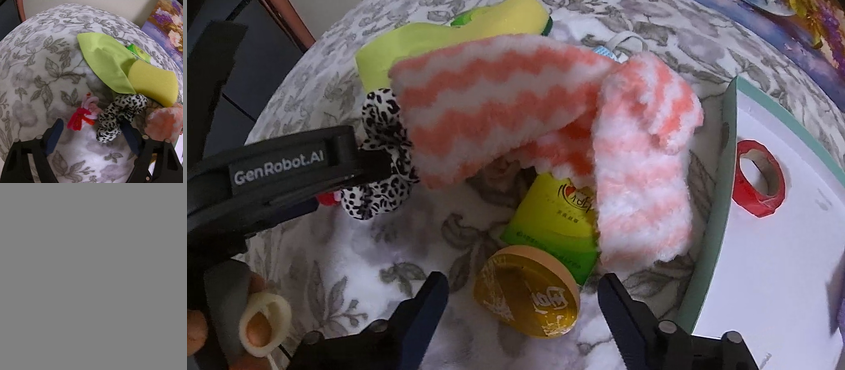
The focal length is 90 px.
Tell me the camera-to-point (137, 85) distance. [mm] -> 125
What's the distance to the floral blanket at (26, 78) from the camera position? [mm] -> 139
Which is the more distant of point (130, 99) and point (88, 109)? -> point (88, 109)
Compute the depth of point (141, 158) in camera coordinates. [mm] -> 42
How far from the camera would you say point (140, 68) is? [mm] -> 135
